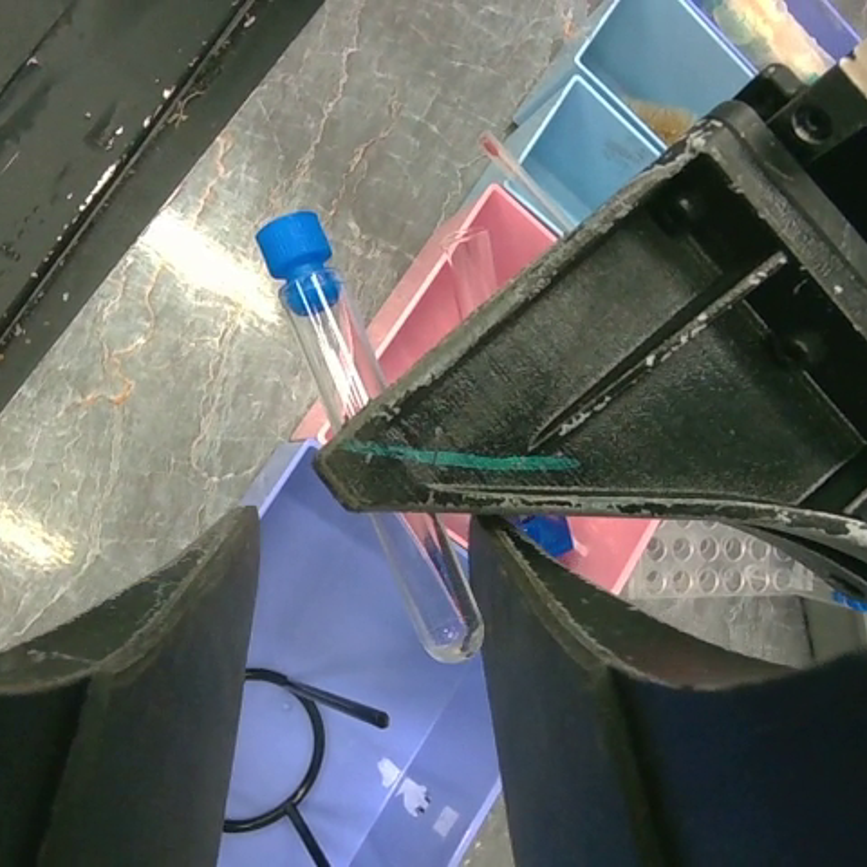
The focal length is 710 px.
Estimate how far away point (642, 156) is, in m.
0.369
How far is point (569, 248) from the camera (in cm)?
11.3
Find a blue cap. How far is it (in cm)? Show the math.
Position in the image: (293, 242)
Opposite edges: (265, 257), (322, 231)
Size in pixels = √((322 - 265)² + (257 - 231)²) = 63 px
True size ≈ 1.2 cm
Depth = focal length · true size / size in pixels = 710 · 1.2 / 63 = 13.5 cm
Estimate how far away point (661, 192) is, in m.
0.113
